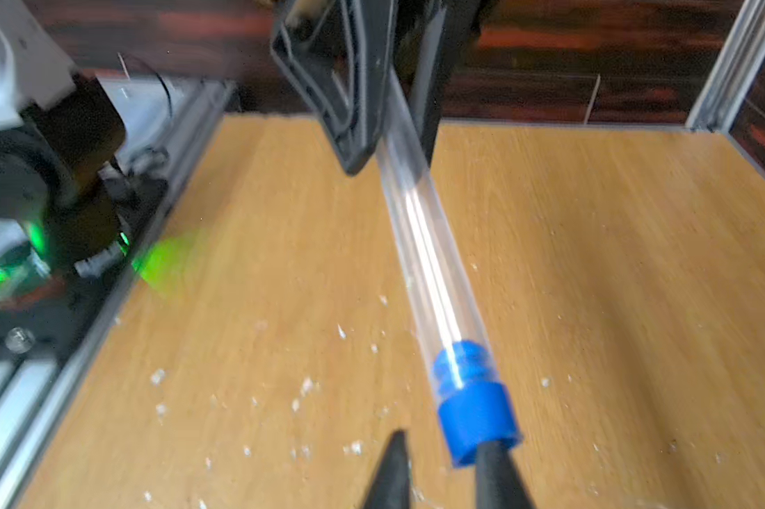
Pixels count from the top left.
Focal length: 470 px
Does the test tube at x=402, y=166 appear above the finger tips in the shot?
yes
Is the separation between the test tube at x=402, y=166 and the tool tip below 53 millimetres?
no
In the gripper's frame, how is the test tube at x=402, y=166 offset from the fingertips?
left by 10 millimetres, up by 31 millimetres, forward by 65 millimetres
